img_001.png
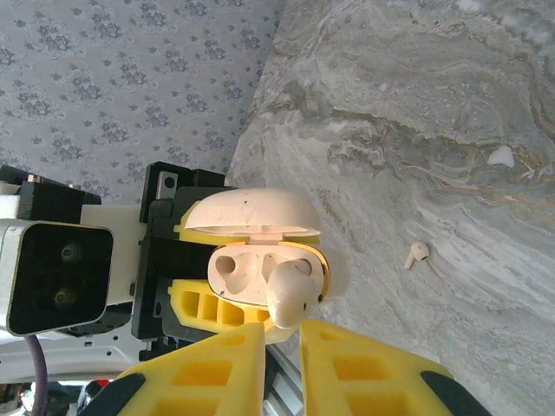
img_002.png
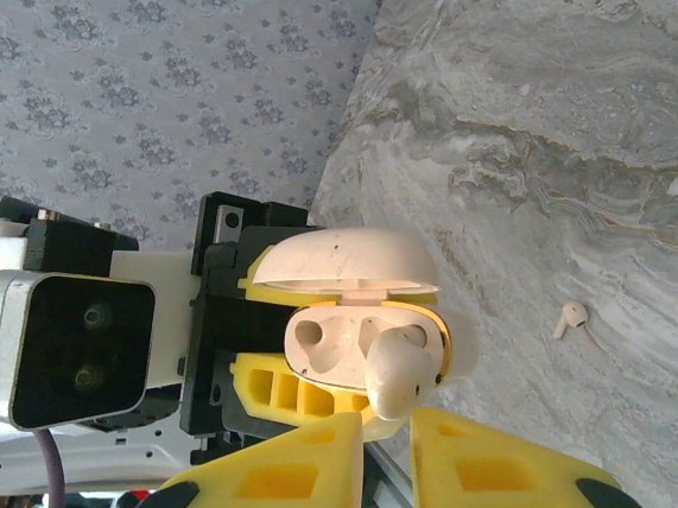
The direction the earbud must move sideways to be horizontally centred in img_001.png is left.
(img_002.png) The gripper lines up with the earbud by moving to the right.
